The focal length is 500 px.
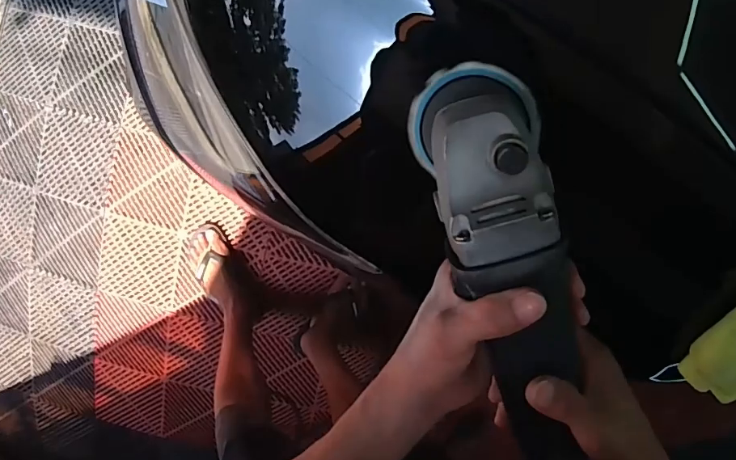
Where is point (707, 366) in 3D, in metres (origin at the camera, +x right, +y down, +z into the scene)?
(0.336, 0.152, 0.406)

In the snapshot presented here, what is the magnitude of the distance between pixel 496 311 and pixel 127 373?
3.997ft

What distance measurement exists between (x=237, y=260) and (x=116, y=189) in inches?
13.14

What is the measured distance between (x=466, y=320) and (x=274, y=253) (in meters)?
0.92

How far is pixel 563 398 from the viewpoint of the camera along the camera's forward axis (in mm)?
261

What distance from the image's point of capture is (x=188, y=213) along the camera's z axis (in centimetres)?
108.4

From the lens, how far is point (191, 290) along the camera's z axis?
3.700ft

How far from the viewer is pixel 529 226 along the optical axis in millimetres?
236

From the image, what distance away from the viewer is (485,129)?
0.801ft

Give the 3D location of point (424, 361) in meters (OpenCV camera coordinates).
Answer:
(0.031, 0.077, 0.281)

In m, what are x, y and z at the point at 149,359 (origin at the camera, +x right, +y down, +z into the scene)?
(-0.568, 0.341, 1.165)

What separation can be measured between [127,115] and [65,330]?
23.04 inches

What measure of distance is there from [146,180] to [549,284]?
1.01 metres

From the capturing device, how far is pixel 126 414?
1.18 meters

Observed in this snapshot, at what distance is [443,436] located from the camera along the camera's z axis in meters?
0.74

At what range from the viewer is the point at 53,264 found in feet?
3.52

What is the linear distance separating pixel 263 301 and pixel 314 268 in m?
0.15

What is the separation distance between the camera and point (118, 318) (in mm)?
1127
